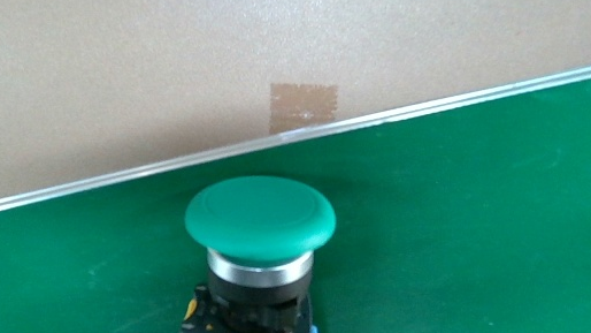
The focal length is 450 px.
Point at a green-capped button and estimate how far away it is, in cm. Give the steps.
Position in the image: (256, 219)
Edge pixels: (185, 220), (335, 220)
Apparent size = 335 - 185 = 150 px
Real size ~ 4.1 cm
Depth = focal length * real size / apparent size = 450 * 4.1 / 150 = 12.3 cm
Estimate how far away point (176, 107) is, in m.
0.197
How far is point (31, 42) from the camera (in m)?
0.189
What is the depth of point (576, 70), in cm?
18.9
